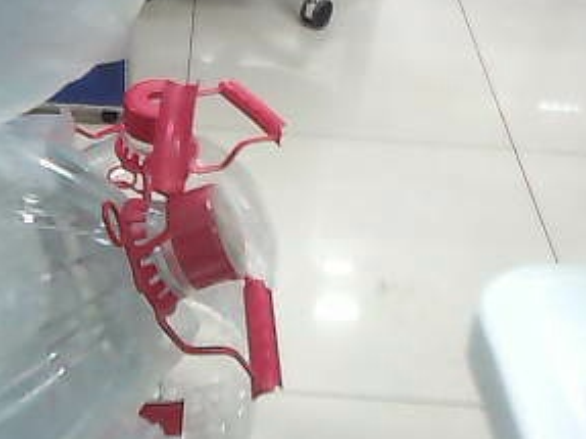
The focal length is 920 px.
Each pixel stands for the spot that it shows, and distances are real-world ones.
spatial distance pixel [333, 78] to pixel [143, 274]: 4 ft.
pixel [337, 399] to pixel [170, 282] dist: 2 ft.
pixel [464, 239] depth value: 5 ft.
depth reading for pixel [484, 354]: 1 ft.
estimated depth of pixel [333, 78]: 6 ft.
